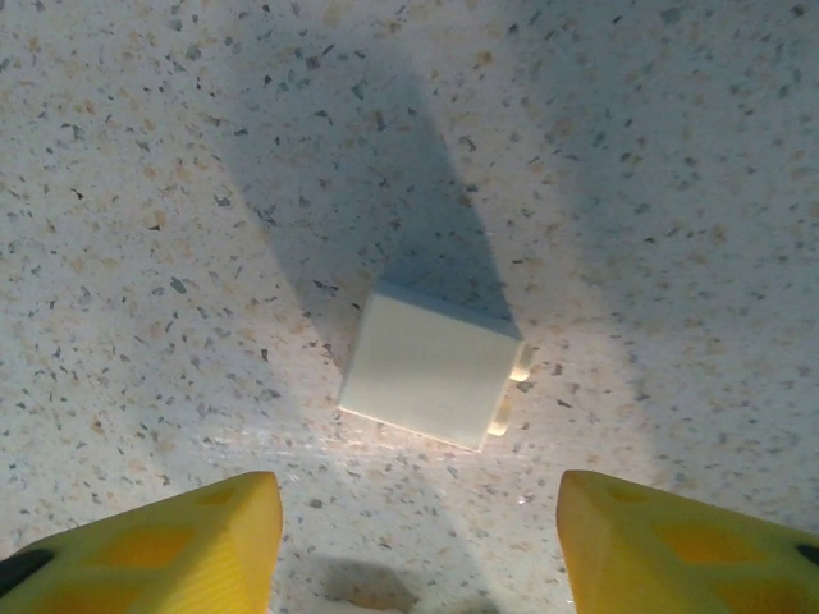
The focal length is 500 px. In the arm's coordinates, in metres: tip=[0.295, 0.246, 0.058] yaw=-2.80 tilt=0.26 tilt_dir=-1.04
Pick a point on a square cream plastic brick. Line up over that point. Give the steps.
Square cream plastic brick: at (429, 371)
Spot straight below the gripper: (424, 426)
Error right in the picture ≈ 0.001 m
Error up in the picture ≈ 0.015 m
Picture right, in the arm's axes = (cos(yaw), sin(yaw)) = (cos(-2.80), sin(-2.80)) = (-0.942, -0.335)
Picture up, in the arm's axes = (-sin(yaw), cos(yaw)) = (0.335, -0.942)
Move = error right · picture right + error up · picture up = 0.001 · (-0.942, -0.335) + 0.015 · (0.335, -0.942) = (0.004, -0.014) m
Target = tip + move = (0.295, 0.246) + (0.004, -0.014) = (0.299, 0.232) m
Length of the move = √(0.004² + (-0.014)²) = 0.015 m
Already lined up (within 0.02 m)? 0.015 < 0.02, so yes
